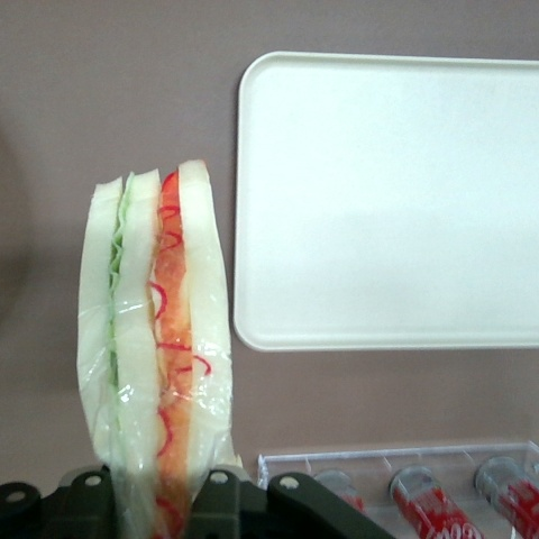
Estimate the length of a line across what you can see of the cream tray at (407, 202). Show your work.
Physical size ≈ 27.1 cm
Opposite edges: (404, 57), (404, 349)
Size in pixels = 349 − 57 = 292 px
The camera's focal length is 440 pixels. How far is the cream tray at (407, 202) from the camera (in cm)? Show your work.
Distance from the camera = focal length × physical size / size in pixels = 440 × 27.1 / 292 = 40.8 cm
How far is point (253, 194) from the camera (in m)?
0.392
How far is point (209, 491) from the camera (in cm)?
10.7
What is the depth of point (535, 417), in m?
0.465
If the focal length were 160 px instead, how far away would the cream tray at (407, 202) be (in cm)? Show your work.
Distance from the camera = focal length × physical size / size in pixels = 160 × 27.1 / 292 = 14.8 cm
